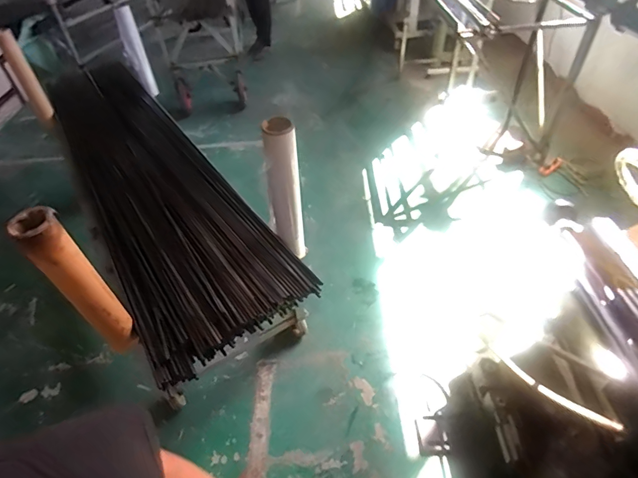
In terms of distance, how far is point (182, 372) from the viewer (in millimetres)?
1040

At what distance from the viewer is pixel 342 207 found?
7.887 ft

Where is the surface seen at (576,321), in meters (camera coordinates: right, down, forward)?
(0.769, 0.248, 1.215)

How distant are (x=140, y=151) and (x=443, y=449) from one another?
1613 millimetres

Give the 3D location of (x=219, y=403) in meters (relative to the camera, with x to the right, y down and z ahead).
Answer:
(-0.409, 0.669, 1.598)

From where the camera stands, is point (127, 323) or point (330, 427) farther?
point (330, 427)

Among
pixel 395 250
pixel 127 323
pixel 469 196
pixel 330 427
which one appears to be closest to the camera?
pixel 127 323

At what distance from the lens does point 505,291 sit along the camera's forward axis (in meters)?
2.03

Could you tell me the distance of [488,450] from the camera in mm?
1339

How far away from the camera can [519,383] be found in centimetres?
131.6

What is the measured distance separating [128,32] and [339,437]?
224.5 centimetres

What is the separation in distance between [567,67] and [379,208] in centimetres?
133.4

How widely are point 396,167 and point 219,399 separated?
1.86 metres

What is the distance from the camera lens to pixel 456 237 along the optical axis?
2334 mm

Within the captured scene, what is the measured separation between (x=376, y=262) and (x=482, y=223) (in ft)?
2.44

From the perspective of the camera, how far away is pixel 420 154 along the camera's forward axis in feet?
9.29

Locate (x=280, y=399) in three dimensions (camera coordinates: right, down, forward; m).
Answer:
(-0.159, 0.651, 1.604)

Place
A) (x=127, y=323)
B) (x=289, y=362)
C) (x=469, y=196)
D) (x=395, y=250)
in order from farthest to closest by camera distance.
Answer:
1. (x=469, y=196)
2. (x=395, y=250)
3. (x=289, y=362)
4. (x=127, y=323)

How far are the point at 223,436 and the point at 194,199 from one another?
916 mm

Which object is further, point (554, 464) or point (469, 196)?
point (469, 196)

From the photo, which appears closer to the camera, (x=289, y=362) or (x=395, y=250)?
(x=289, y=362)

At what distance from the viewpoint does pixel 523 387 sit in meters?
1.29

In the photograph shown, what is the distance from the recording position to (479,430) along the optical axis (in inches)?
54.41
